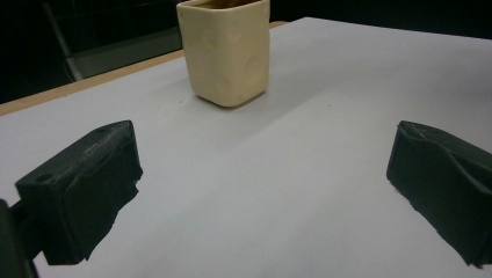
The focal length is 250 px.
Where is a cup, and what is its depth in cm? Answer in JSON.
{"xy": [224, 33], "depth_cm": 24.5}
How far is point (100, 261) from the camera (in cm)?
15.9
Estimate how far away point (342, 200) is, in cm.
19.0
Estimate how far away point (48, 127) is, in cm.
28.8
